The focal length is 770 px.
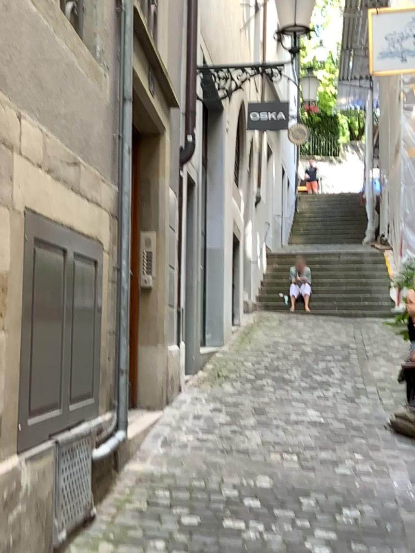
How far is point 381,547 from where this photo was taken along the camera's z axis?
334 centimetres

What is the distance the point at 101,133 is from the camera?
12.7 ft

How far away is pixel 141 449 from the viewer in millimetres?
4628

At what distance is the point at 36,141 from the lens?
2.87 metres

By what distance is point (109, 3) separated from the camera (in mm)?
4215

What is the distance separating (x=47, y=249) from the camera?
9.94 ft

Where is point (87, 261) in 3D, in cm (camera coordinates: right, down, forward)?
(-57, -7, 365)

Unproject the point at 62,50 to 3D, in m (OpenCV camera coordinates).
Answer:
(-0.61, -0.95, 3.21)

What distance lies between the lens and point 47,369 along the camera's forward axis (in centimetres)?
302

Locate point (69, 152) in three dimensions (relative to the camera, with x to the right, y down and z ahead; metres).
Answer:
(-0.59, -0.54, 3.30)

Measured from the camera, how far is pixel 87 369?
362cm

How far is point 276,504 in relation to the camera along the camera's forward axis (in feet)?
12.5
